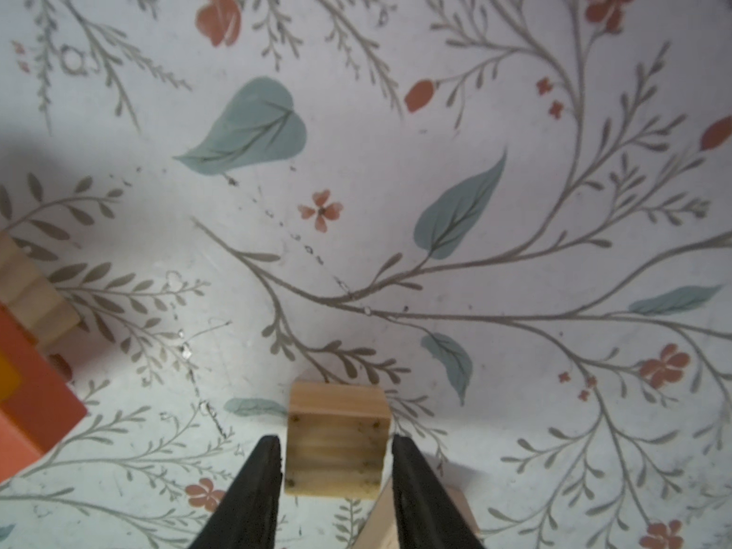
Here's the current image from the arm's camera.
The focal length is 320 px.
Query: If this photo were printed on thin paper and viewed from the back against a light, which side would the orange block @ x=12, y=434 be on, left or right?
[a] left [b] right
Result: [b] right
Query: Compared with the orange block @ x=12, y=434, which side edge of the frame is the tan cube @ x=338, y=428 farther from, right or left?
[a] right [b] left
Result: [b] left
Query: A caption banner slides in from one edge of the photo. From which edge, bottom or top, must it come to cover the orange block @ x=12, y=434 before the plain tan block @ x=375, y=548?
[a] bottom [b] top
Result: [b] top
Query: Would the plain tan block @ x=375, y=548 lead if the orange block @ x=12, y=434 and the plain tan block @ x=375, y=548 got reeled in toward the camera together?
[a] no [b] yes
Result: [a] no
